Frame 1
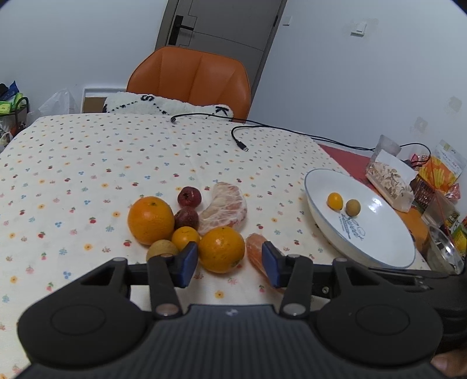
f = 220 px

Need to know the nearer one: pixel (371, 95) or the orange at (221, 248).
The orange at (221, 248), it seems.
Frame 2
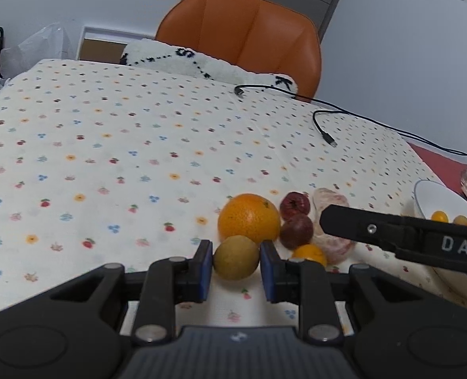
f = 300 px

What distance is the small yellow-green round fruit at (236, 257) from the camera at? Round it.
Looks like 14 cm.
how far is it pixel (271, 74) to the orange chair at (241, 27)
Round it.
18 cm or so.
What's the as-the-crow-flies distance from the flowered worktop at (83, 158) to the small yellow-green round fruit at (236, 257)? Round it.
They're about 16 cm apart.
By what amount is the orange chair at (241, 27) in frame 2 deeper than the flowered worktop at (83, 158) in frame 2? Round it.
Something like 56 cm.
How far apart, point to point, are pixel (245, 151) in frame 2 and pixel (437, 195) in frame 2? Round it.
Best guess: 27 cm.
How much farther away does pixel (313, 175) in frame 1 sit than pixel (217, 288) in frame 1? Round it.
By about 14 cm.
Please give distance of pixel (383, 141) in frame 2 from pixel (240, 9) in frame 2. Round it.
About 57 cm.
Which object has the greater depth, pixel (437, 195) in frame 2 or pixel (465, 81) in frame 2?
Probably pixel (465, 81) in frame 2.
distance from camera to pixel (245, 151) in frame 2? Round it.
It's about 31 cm away.
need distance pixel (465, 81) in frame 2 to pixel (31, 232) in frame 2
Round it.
About 124 cm, straight-line.
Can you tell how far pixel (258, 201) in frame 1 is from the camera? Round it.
28 cm or so.
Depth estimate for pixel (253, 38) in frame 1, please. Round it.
Somewhere near 139 cm.
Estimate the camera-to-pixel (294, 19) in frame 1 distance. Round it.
The camera is 118 cm from pixel (294, 19) in frame 1.
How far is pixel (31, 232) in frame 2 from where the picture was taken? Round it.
I'd estimate 15 cm.
